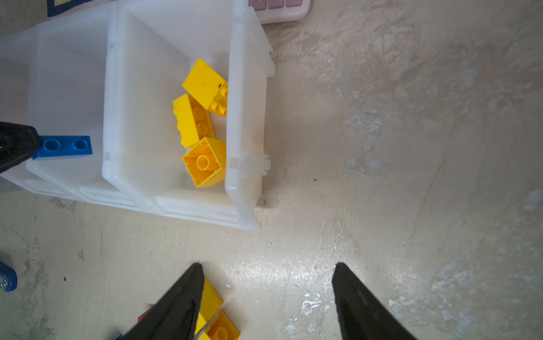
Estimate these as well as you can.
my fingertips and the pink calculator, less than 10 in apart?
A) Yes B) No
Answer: A)
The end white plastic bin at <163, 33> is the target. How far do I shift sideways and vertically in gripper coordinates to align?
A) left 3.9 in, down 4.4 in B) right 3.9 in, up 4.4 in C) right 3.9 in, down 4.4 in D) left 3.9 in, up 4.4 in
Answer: D)
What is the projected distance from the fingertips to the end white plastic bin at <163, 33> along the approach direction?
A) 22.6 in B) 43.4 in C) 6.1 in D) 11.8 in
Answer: C)
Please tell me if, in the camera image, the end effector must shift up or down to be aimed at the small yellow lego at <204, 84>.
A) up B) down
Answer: A)
